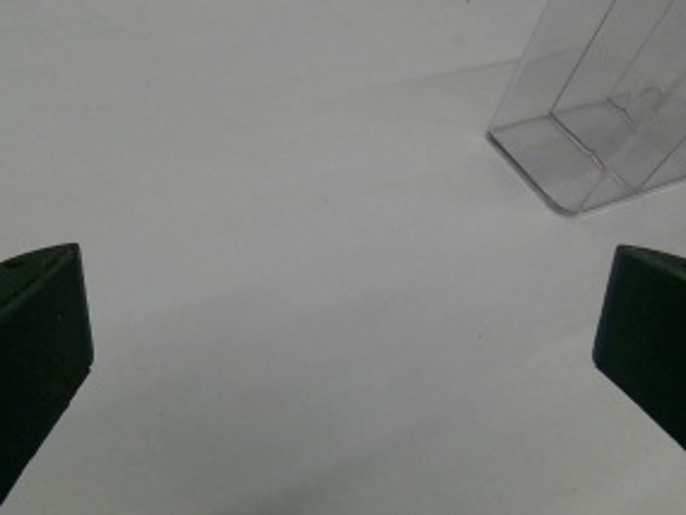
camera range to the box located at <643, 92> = 0.19 m
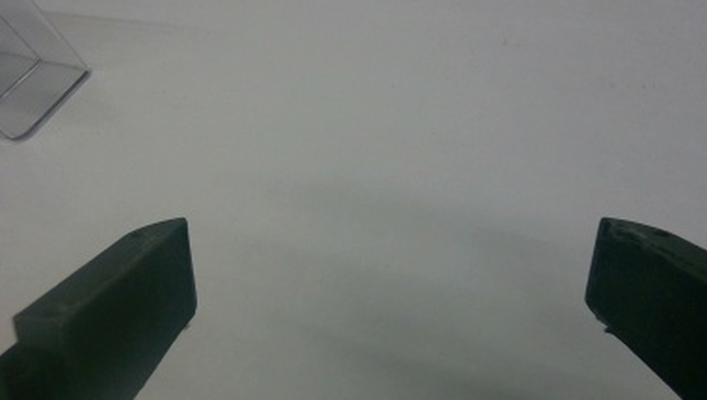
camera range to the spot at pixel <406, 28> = 0.22 m
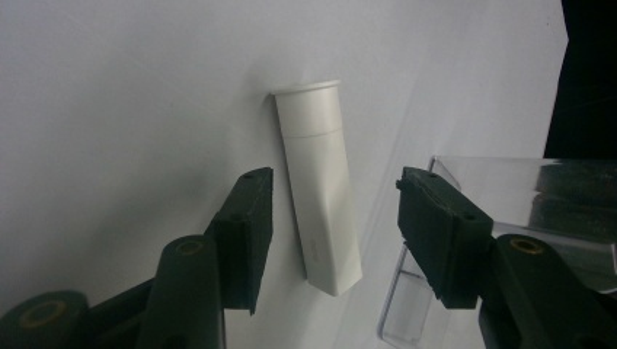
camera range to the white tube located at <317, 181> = 0.12 m
